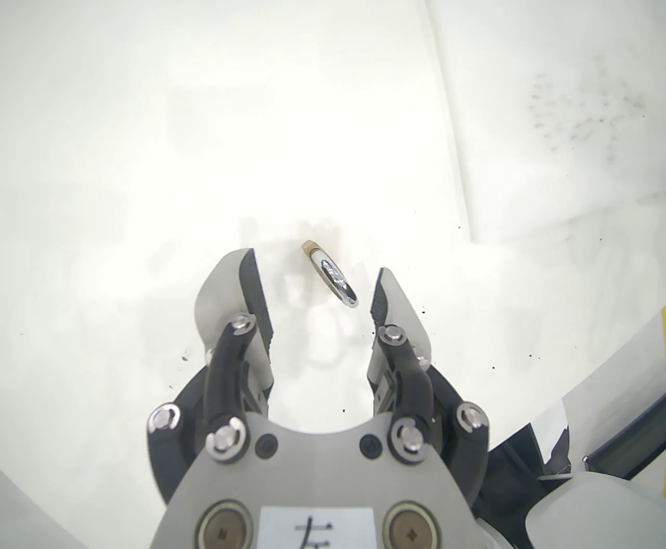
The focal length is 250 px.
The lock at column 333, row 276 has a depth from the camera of 0.154 metres.
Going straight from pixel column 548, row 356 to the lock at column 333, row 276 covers 0.241 metres.
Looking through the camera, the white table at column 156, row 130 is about 0.152 metres away.
